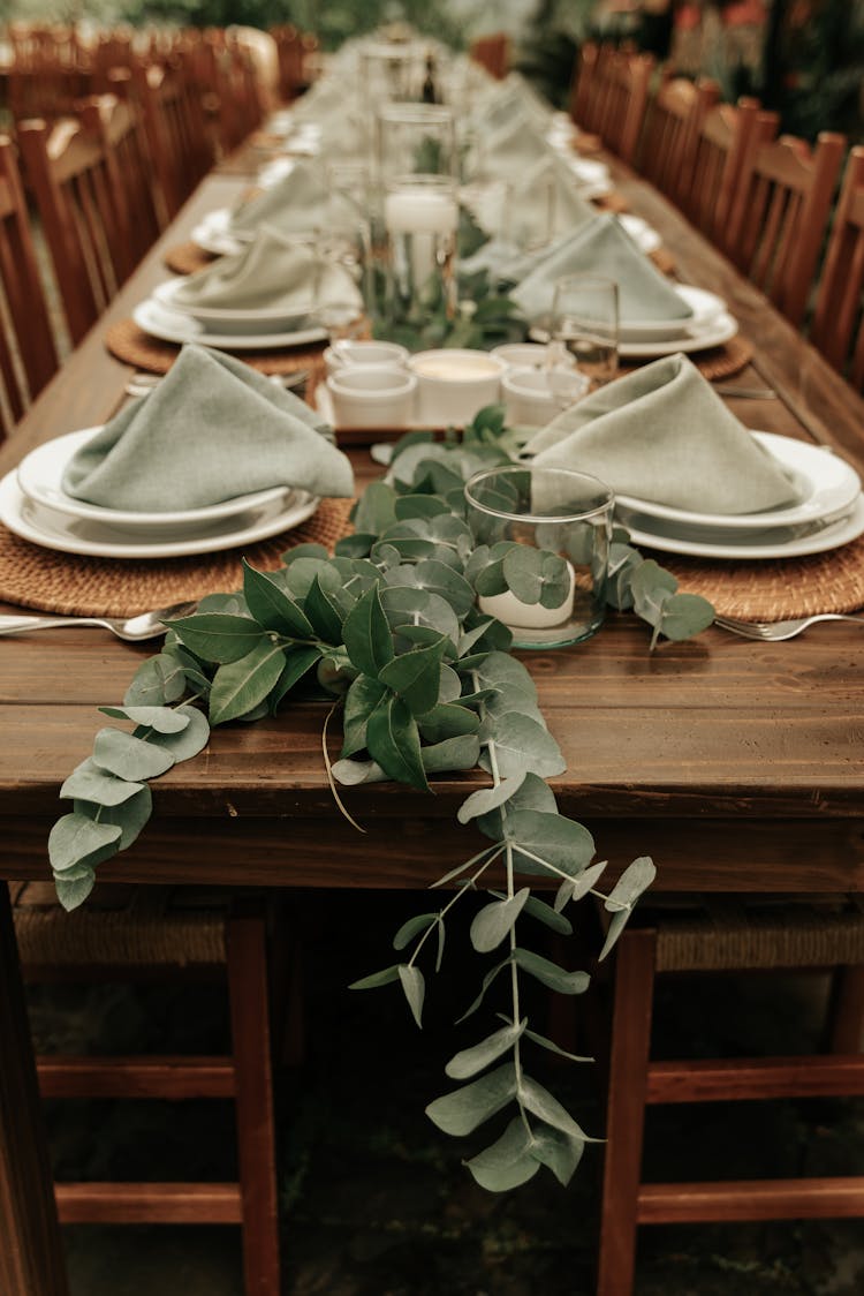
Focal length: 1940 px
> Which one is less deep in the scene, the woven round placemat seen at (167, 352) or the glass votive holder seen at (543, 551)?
the glass votive holder
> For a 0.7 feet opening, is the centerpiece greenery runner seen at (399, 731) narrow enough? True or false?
false
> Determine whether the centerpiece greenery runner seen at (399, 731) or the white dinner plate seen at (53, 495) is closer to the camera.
the centerpiece greenery runner
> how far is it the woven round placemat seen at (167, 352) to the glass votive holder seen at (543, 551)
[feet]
approximately 3 feet
